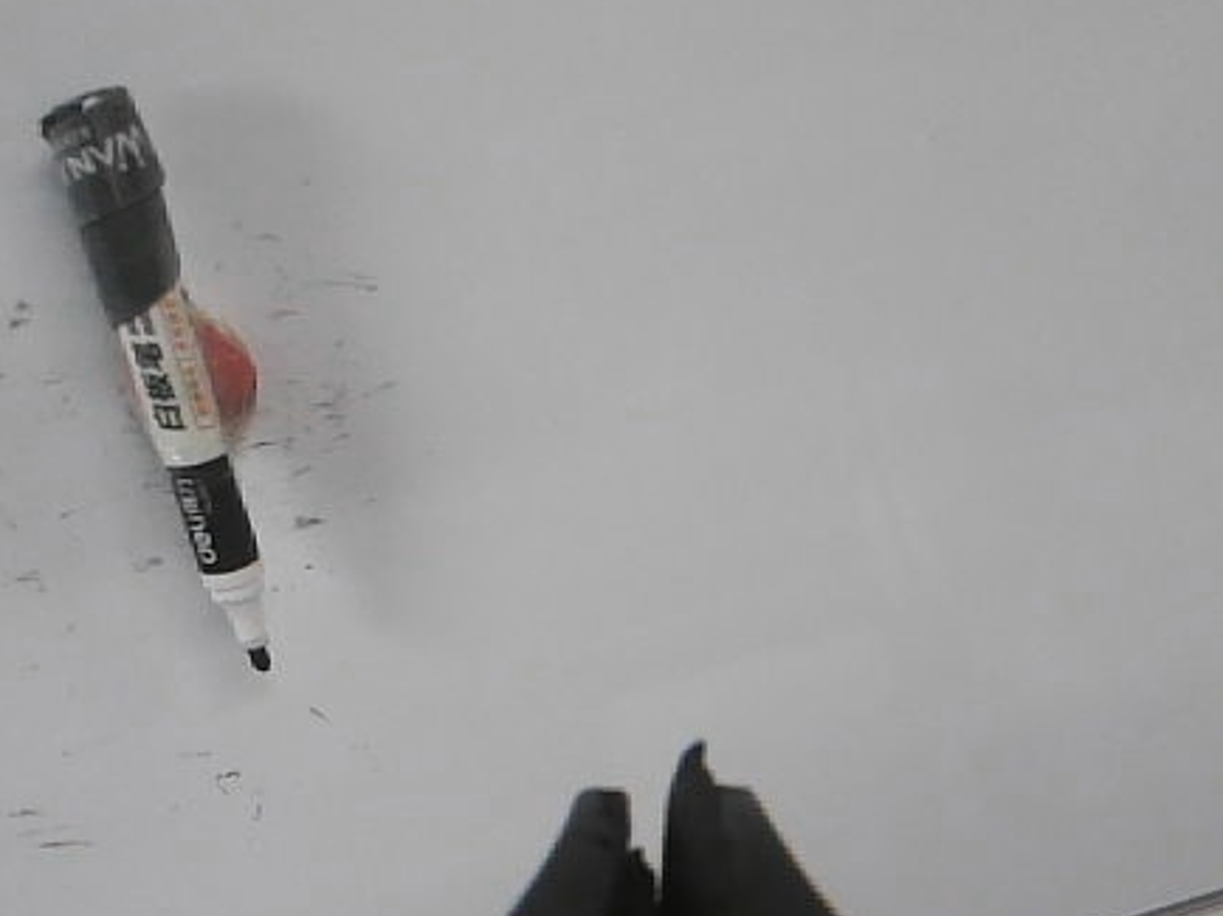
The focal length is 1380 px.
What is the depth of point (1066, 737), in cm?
44.0
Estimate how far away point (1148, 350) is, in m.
0.39
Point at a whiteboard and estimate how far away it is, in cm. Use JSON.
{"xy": [973, 395], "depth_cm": 38.4}
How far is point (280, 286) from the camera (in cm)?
33.2
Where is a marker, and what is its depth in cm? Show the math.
Pixel: (97, 136)
Edge pixels: (84, 97), (266, 630)
Apparent size = √((266 − 84)² + (630 − 97)²) = 563 px
Physical size ≈ 12.7 cm
Distance from the camera = focal length × physical size / apparent size = 1380 × 12.7 / 563 = 31.1 cm
